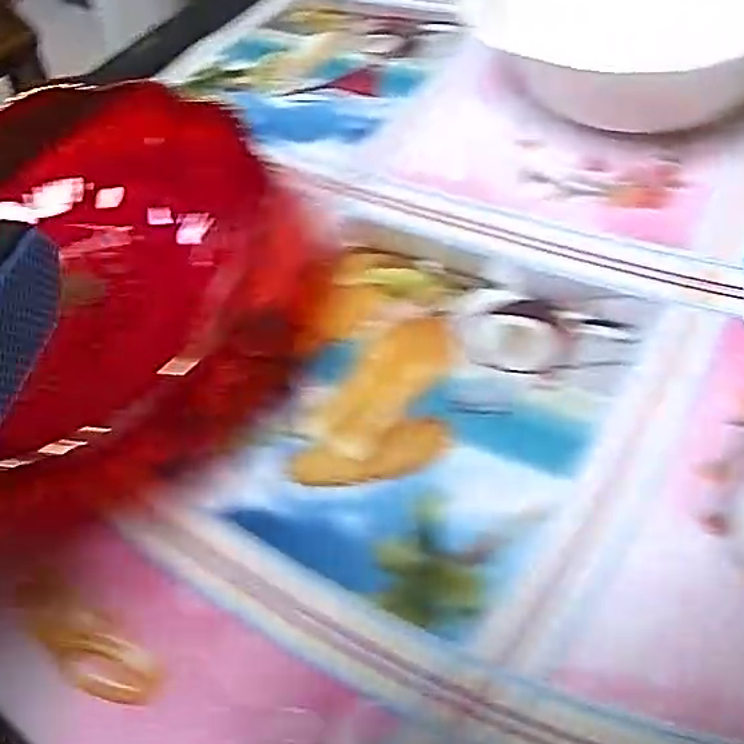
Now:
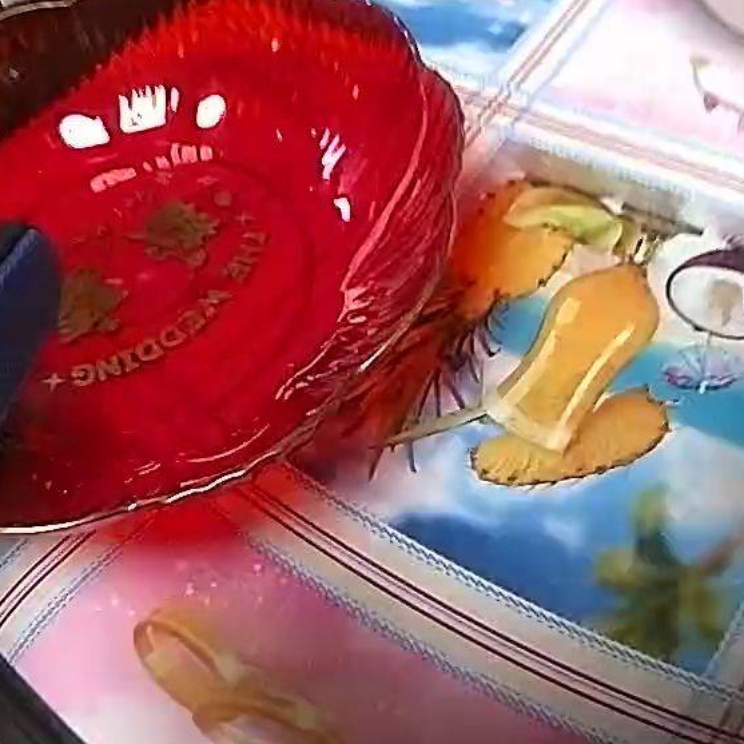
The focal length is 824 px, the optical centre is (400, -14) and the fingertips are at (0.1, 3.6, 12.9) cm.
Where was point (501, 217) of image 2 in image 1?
[332, 277]
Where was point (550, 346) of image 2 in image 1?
[363, 379]
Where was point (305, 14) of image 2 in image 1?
[178, 118]
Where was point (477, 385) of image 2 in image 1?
[299, 409]
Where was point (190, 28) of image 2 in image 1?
[98, 131]
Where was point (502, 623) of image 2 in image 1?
[297, 593]
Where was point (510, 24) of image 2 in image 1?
[368, 120]
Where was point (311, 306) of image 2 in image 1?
[174, 349]
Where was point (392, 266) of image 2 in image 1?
[234, 318]
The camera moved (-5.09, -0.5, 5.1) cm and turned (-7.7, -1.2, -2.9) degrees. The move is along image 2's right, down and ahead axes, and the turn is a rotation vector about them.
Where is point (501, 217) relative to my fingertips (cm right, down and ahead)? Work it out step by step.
Same point in image 1: (332, 277)
Lens distortion: small
With the camera's turn undone = (332, 277) rotated by (7.7, 1.2, 2.9) degrees = (340, 154)
Disparity in x = 340 - 501 = -161 px
Pixels from centre = 340 - 400 = -60 px
Depth = (focal length * move right - pixels from centre * move ahead) / disparity = (824 * (-5.09) - (-60) * 5.1) / (-161) = (-4194.16 - (-306)) / (-161) = -3888.16 / (-161) = 24.2 cm
Right of the camera ≈ 3.1 cm
Down from the camera ≈ 7.0 cm
Offset = (right, down, depth) - fingertips = (3.1, 7.0, 24.2) - (0.1, 3.6, 12.9) = (3.0, 3.4, 11.3) cm
Between the fingers? no
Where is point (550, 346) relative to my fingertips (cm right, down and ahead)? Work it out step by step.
Same point in image 1: (363, 379)
Lens distortion: too large to triangulate
Depth ≈ 19.4 cm
Right of the camera ≈ 3.8 cm
Down from the camera ≈ 9.2 cm
Offset = (right, down, depth) - fingertips = (3.8, 9.2, 19.4) - (0.1, 3.6, 12.9) = (3.7, 5.6, 6.5) cm
Between the fingers? no
